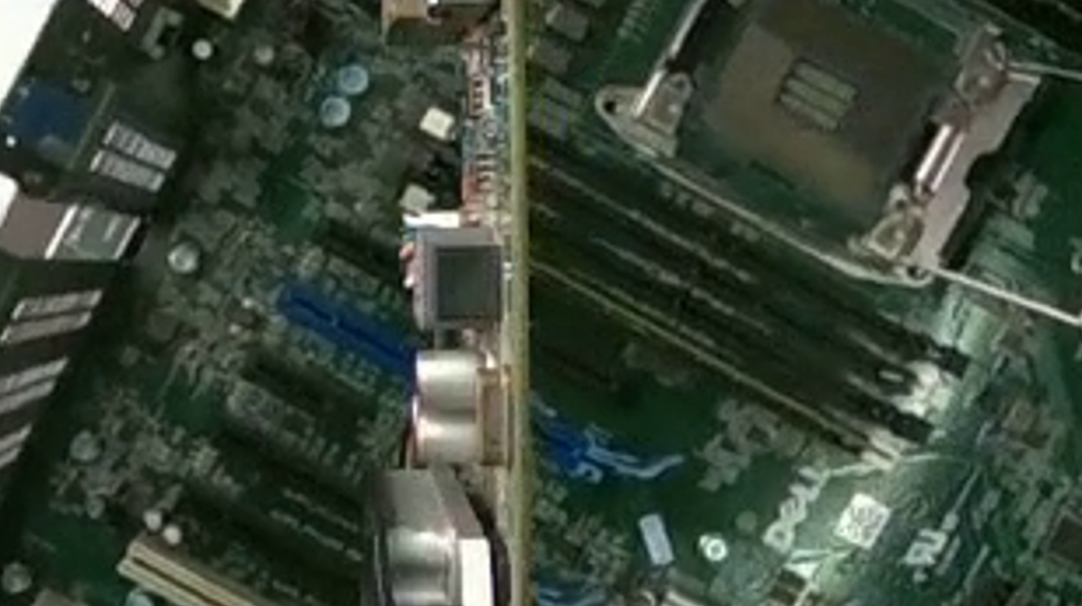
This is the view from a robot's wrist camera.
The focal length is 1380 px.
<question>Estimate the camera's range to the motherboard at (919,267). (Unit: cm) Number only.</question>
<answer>37.0</answer>
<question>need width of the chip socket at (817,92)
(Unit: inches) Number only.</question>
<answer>2.2</answer>
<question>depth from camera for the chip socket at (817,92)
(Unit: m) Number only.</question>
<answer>0.372</answer>
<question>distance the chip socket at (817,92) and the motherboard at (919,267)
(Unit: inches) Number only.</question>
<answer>2.1</answer>
